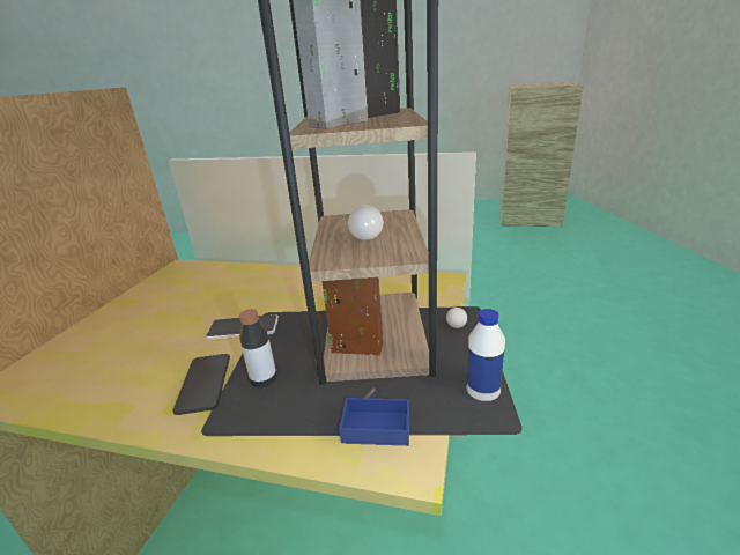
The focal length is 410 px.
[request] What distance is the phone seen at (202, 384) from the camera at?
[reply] 753mm
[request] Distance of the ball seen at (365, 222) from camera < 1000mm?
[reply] yep
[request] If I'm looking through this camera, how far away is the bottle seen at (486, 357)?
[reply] 641mm
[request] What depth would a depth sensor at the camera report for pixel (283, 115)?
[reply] 539mm
